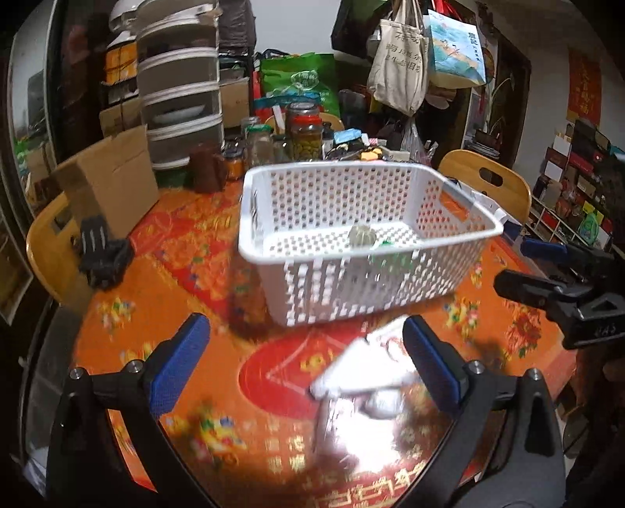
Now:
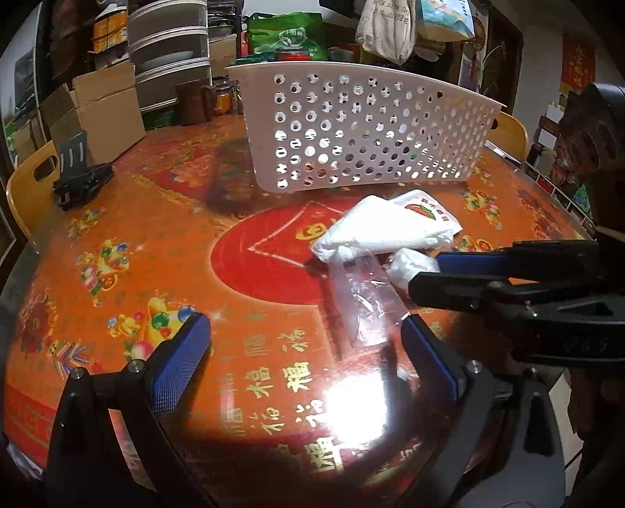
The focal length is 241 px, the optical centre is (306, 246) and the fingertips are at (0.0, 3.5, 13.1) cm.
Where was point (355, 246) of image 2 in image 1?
[340, 391]
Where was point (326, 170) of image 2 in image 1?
[327, 309]
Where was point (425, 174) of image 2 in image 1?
[413, 299]
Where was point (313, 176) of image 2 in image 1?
[316, 314]
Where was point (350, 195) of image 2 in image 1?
[345, 323]
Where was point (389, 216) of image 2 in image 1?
[370, 362]
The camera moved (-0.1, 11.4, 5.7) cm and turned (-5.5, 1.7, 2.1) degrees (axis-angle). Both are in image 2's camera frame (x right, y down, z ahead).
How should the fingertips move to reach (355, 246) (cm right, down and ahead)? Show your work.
In image 1: (340, 391)
Lens distortion: too large to triangulate
Depth by eye ≈ 14.7 cm
Right of the camera = (x − centre x) × depth ÷ focal length = (355 − 306) × 14.7 ÷ 241 = 3.0 cm
Down from the camera = (y − centre y) × depth ÷ focal length = (246 − 246) × 14.7 ÷ 241 = 0.0 cm
From the fingertips = (right, down, depth) − fingertips = (3.0, 0.0, 14.7) − (0.0, 3.5, 13.1) = (3.0, -3.5, 1.6) cm
If I closed now, would that point be between the fingertips? no
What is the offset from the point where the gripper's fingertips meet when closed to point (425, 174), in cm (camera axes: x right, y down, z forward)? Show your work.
In image 1: (413, 299)
Lens distortion: too large to triangulate
Depth by eye ≈ 22.8 cm
Right of the camera ≈ 12.8 cm
Down from the camera ≈ -7.7 cm
From the fingertips = (right, down, depth) − fingertips = (12.8, -7.7, 22.8) − (0.0, 3.5, 13.1) = (12.8, -11.2, 9.7) cm
If I closed now, would that point be between the fingertips? no
